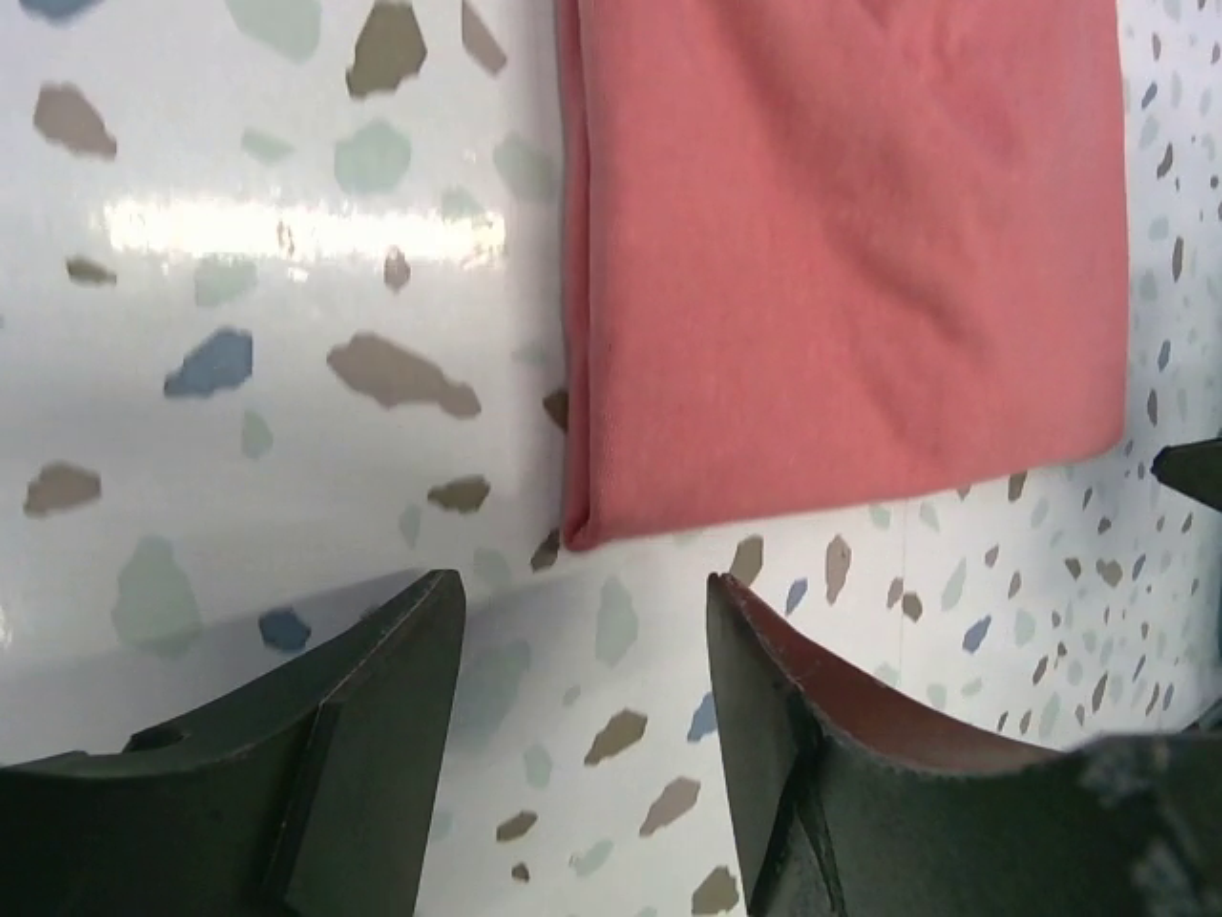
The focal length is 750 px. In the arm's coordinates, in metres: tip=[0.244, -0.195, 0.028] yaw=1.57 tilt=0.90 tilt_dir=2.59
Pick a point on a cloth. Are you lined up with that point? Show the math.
Cloth: at (846, 239)
Going straight down, the gripper lands at: (533, 566)
Offset right in the picture ≈ 0.083 m
Offset up in the picture ≈ 0.078 m
Picture right, in the arm's axes = (cos(yaw), sin(yaw)) = (cos(1.57), sin(1.57)) = (0.001, 1.000)
Picture up, in the arm's axes = (-sin(yaw), cos(yaw)) = (-1.000, 0.001)
Move = offset right * picture right + offset up * picture up = 0.083 * (0.001, 1.000) + 0.078 * (-1.000, 0.001) = (-0.078, 0.083) m
Target = tip + move = (0.244, -0.195) + (-0.078, 0.083) = (0.166, -0.112) m
Length of the move = sqrt((-0.078)^2 + 0.083^2) = 0.114 m
Lined up (within 0.02 m)? 0.114 >= 0.02, so no
